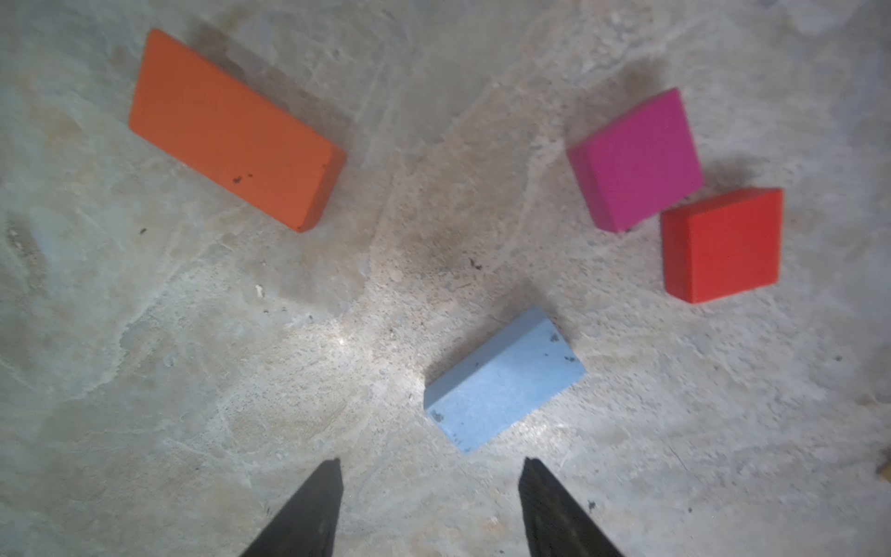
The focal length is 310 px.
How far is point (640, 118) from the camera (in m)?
0.093
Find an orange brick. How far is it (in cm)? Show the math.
Location: (196, 111)
Edge pixels: (203, 174), (255, 92)
Apparent size = √((255 - 203)² + (174 - 92)²) = 97 px
Actual size ≈ 3.0 cm
Distance = focal length · actual size / apparent size = 310 · 3.0 / 97 = 9.6 cm
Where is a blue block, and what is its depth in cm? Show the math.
Location: (524, 366)
Edge pixels: (441, 428), (562, 338)
Apparent size = √((562 - 441)² + (428 - 338)²) = 151 px
Actual size ≈ 5.9 cm
Distance = focal length · actual size / apparent size = 310 · 5.9 / 151 = 12.1 cm
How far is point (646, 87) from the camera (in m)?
0.104
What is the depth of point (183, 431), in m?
0.153
